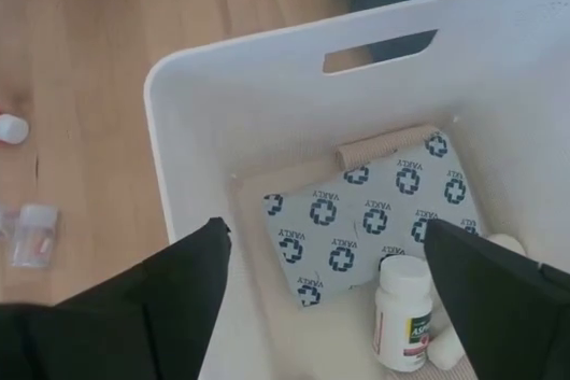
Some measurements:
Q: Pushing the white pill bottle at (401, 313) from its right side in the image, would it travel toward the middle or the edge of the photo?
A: the middle
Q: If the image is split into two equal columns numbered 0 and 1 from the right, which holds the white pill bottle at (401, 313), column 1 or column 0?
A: column 0
